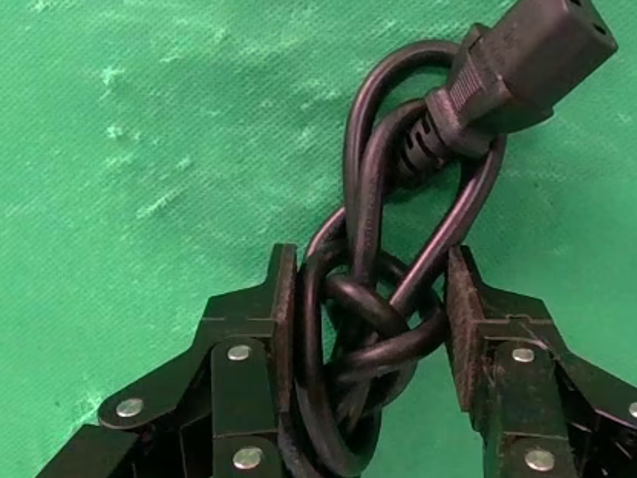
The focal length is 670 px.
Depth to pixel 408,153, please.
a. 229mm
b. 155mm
b. 155mm

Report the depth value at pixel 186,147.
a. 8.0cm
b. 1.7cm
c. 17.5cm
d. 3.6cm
c. 17.5cm

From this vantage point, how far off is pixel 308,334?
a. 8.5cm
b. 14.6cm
b. 14.6cm

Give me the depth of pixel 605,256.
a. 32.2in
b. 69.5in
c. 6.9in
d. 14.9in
c. 6.9in

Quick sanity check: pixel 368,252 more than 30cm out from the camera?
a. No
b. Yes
a. No

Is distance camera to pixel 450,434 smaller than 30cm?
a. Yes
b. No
a. Yes

